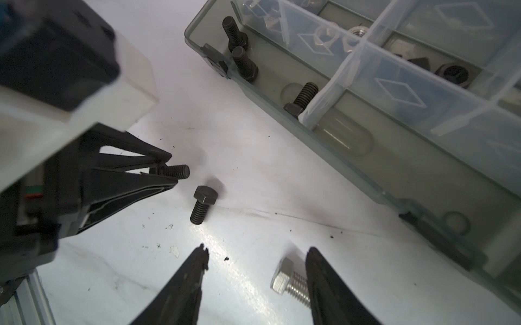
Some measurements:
**Question:** Of the two sideways gaps around the held screw seen at [176, 171], is the gap to the left border the smaller one?
**Answer:** yes

**Question:** Put a dot at the midpoint of the silver hex-head screw seen at [290, 278] and the black nut seen at [452, 74]: is the black nut seen at [452, 74] to the dot's right or left?
**Answer:** right

**Question:** After a left-right flip of the picture, where would the black nut seen at [452, 74] sit relative to the held screw seen at [176, 171]: left or right?
**Answer:** left

